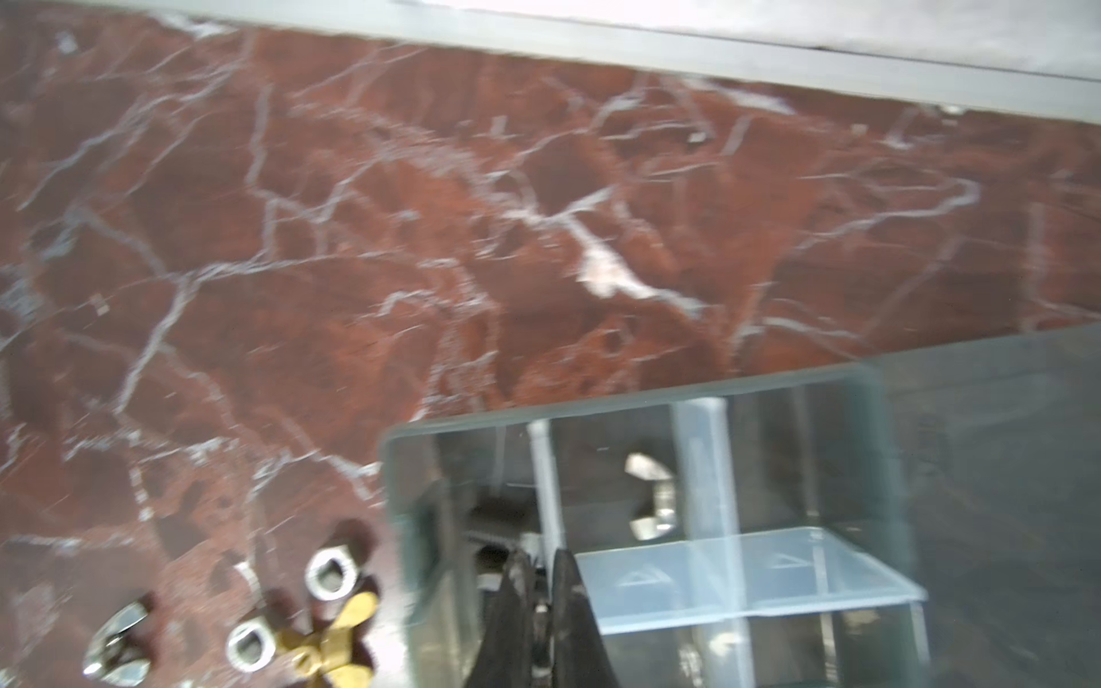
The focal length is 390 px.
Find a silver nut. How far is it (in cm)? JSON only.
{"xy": [334, 567], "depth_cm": 20.2}
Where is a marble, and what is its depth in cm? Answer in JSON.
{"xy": [327, 237], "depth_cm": 21.1}
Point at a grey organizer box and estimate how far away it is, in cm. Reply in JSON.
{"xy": [774, 593], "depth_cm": 14.6}
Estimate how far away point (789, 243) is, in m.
0.197
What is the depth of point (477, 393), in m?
0.205
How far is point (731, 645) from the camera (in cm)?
14.2
